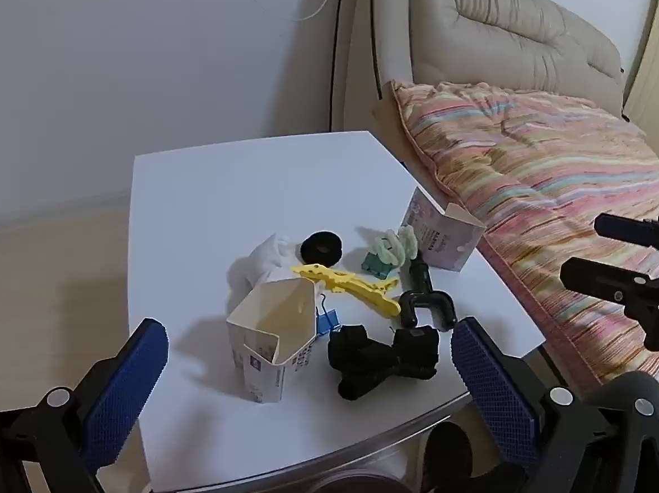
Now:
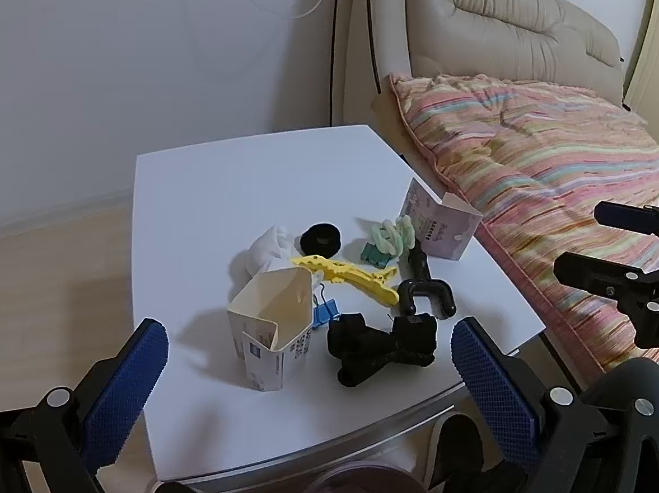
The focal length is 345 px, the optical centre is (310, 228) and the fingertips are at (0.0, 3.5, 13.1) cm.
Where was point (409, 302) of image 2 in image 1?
[410, 313]
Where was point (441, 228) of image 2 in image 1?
[444, 239]
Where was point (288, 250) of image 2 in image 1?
[289, 258]
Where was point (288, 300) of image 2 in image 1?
[289, 311]
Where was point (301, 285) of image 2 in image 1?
[303, 296]
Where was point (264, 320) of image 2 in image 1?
[265, 333]
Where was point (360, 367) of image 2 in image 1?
[362, 382]
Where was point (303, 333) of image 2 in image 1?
[305, 347]
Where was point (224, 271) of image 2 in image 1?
[223, 278]
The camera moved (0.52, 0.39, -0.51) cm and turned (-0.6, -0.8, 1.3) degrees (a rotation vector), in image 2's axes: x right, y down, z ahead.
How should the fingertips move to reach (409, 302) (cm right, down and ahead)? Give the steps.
Match in image 1: (410, 313)
Lens distortion: small
Without the rotation = (410, 313) rotated by (0.6, 0.8, -1.3) degrees = (417, 307)
Shift in x = 417 − 409 = 8 px, too small to triangulate
Estimated depth ≈ 27.0 cm
Right of the camera ≈ 8.0 cm
Down from the camera ≈ 6.0 cm
Offset = (right, down, depth) − fingertips = (8.0, 6.0, 27.0) − (0.0, 3.5, 13.1) = (8.0, 2.5, 13.9) cm
Between the fingers? no
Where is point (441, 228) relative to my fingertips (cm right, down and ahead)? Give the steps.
Match in image 1: (444, 239)
Lens distortion: small
Without the rotation = (444, 239) rotated by (0.6, 0.8, -1.3) degrees = (450, 232)
Shift in x = 450 − 441 = 9 px, too small to triangulate
Estimated depth ≈ 30.2 cm
Right of the camera ≈ 12.0 cm
Down from the camera ≈ 0.0 cm
Offset = (right, down, depth) − fingertips = (12.0, 0.0, 30.2) − (0.0, 3.5, 13.1) = (12.0, -3.5, 17.1) cm
Between the fingers? no
